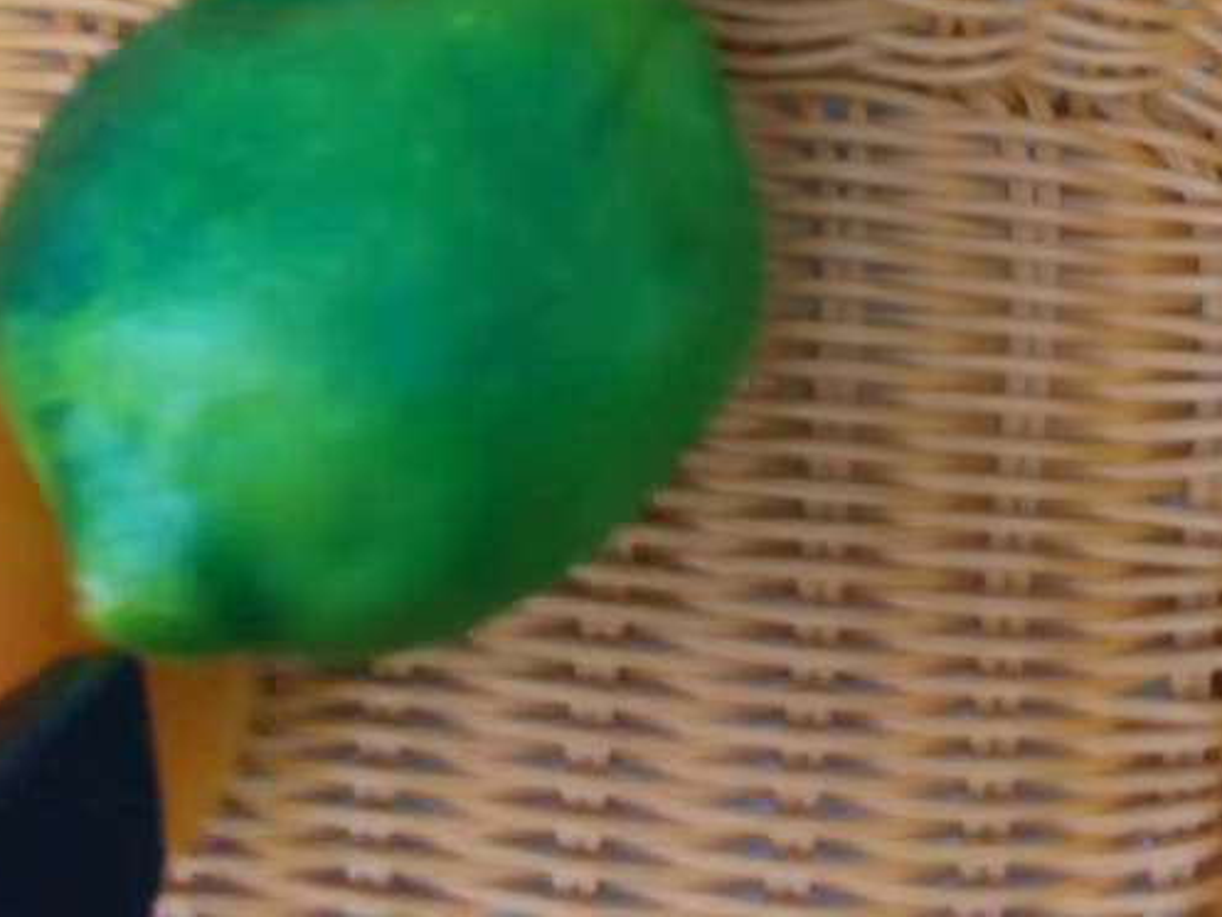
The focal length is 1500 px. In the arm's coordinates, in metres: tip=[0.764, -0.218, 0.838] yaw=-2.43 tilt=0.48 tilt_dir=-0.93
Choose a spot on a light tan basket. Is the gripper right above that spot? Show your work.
Light tan basket: at (1018, 474)
Going straight down, the gripper lands at: (646, 596)
Error right in the image ~ 0.052 m
Error up in the image ~ 0.017 m
Image right, in the arm's axes = (cos(yaw), sin(yaw)) = (cos(-2.43), sin(-2.43)) = (-0.757, -0.653)
Image up, in the arm's axes = (-sin(yaw), cos(yaw)) = (0.653, -0.757)
Move = error right * image right + error up * image up = 0.052 * (-0.757, -0.653) + 0.017 * (0.653, -0.757) = (-0.028, -0.047) m
Goal = tip + move = (0.764, -0.218) + (-0.028, -0.047) = (0.736, -0.265) m
Distance to move = sqrt((-0.028)**2 + (-0.047)**2) = 0.055 m
Lined up (within 0.02 m)? 0.055 >= 0.02, so no
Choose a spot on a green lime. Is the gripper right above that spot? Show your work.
Green lime: at (375, 274)
Going straight down, the gripper lands at: (646, 596)
Error right in the image ~ -0.029 m
Error up in the image ~ 0.035 m
Image right, in the arm's axes = (cos(yaw), sin(yaw)) = (cos(-2.43), sin(-2.43)) = (-0.757, -0.653)
Image up, in the arm's axes = (-sin(yaw), cos(yaw)) = (0.653, -0.757)
Move = error right * image right + error up * image up = -0.029 * (-0.757, -0.653) + 0.035 * (0.653, -0.757) = (0.045, -0.008) m
Goal = tip + move = (0.764, -0.218) + (0.045, -0.008) = (0.809, -0.226) m
Distance to move = sqrt(0.045**2 + (-0.008)**2) = 0.046 m
Lined up (within 0.02 m)? 0.046 >= 0.02, so no
